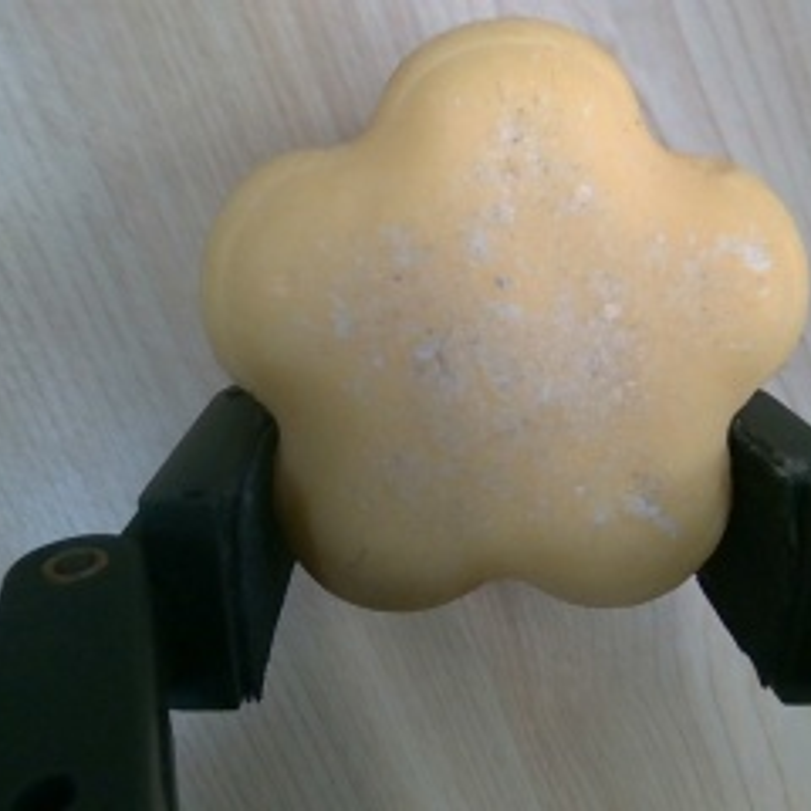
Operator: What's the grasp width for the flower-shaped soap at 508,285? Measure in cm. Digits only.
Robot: 6.2
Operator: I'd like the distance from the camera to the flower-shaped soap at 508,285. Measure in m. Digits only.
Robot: 0.071
